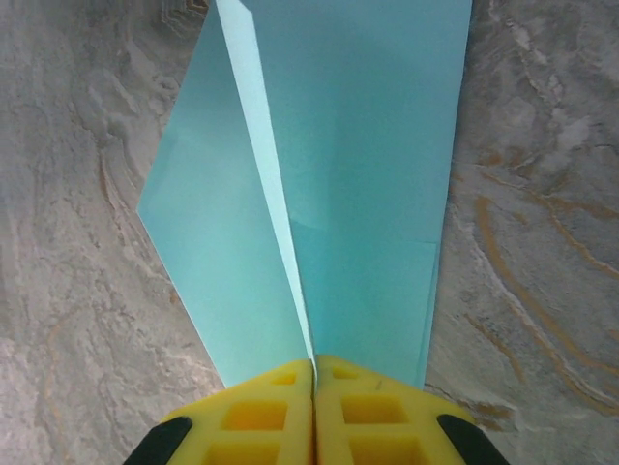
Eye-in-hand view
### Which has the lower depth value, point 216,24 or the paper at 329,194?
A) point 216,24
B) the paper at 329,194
B

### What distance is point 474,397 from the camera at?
3 in

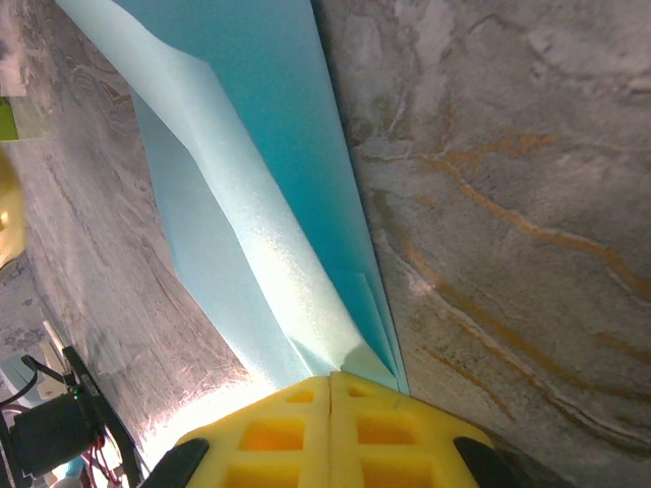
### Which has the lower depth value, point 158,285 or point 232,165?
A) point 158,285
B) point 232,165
B

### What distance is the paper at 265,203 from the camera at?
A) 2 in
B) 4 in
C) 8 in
B

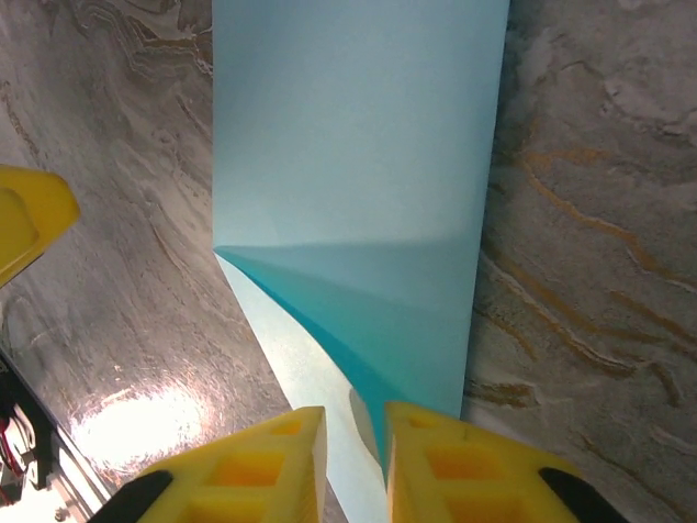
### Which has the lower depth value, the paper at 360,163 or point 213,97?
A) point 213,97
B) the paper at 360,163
B

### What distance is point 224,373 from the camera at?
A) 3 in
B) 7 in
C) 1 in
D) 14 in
B

